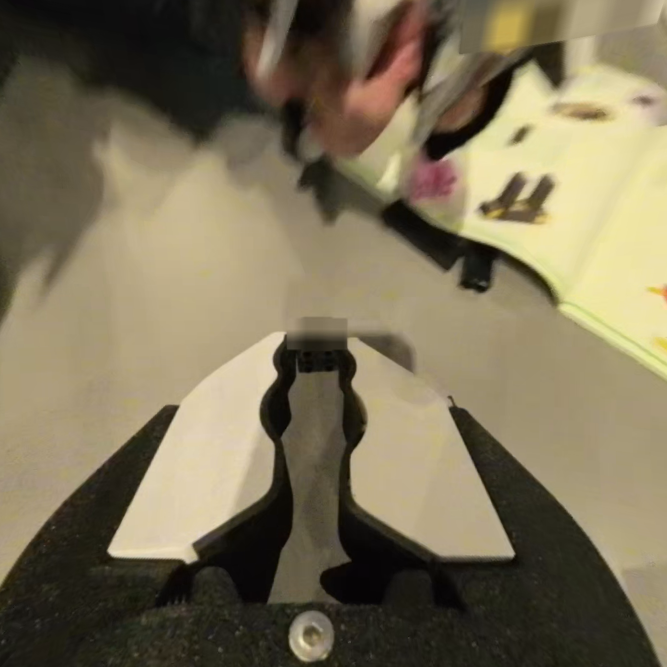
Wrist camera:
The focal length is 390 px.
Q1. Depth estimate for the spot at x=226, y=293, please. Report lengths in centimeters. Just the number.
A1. 20.3

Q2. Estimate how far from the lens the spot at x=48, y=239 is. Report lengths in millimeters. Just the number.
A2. 200

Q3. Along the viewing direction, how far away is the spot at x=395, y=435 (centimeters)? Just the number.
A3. 8.5

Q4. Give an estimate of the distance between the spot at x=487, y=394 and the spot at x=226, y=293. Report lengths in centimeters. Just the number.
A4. 14.6

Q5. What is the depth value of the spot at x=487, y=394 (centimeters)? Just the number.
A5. 20.2

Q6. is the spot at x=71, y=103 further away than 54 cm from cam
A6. no

